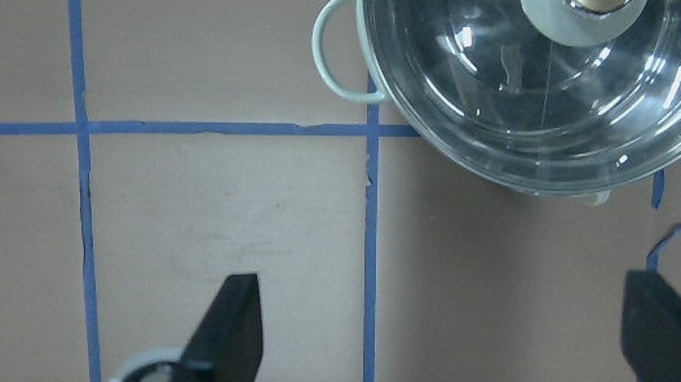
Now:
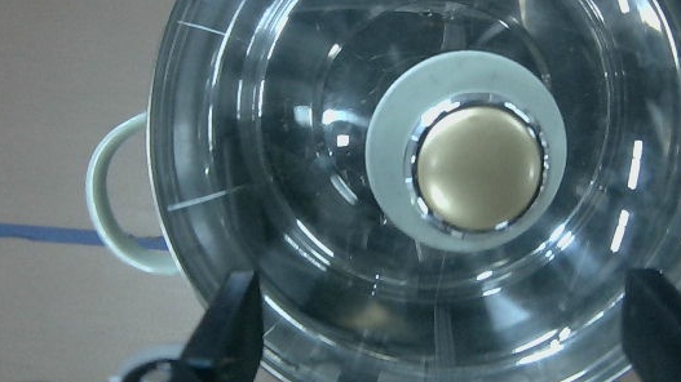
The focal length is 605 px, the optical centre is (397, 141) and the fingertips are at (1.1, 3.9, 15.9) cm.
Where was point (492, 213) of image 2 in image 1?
[614, 0]
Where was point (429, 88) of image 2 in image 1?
out of view
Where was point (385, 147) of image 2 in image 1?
out of view
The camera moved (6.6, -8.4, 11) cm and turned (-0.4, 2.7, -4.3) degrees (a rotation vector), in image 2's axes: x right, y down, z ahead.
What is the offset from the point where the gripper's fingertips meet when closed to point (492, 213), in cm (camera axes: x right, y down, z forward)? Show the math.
In image 1: (614, 0)
Lens distortion: small
Corrected for the turn = (614, 0) rotated by (0.4, -2.7, 4.3) degrees = (593, 13)
Parallax in y = 13 - 213 = -200 px
Pixels from centre = 13 - 141 = -128 px
Depth = (focal length * move down - pixels from centre * move ahead) / parallax = (605 * (-8.4) - (-128) * 11) / (-200) = (-5082 - (-1408)) / (-200) = -3674 / (-200) = 18.4 cm
Right of the camera = (x - centre x) * depth / focal length = (492 - 397) * 18.4 / 605 = 2.9 cm
Down from the camera = (y - centre y) * depth / focal length = (213 - 141) * 18.4 / 605 = 2.2 cm
From the fingertips = (right, down, depth) - fingertips = (2.9, 2.2, 18.4) - (1.1, 3.9, 15.9) = (1.8, -1.7, 2.5) cm
If I closed now, would that point be between the fingertips? no
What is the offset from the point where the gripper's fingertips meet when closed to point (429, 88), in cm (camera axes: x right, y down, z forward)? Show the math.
In image 1: out of view, so can't triangulate
Depth: about 19.9 cm
Right of the camera = (x - centre x) * depth / focal length = (429 - 397) * 19.9 / 605 = 1.1 cm
Down from the camera = (y - centre y) * depth / focal length = (88 - 141) * 19.9 / 605 = -1.7 cm
From the fingertips = (right, down, depth) - fingertips = (1.1, -1.7, 19.9) - (1.1, 3.9, 15.9) = (0.0, -5.6, 4.0) cm
If I closed now, would that point be between the fingertips? no
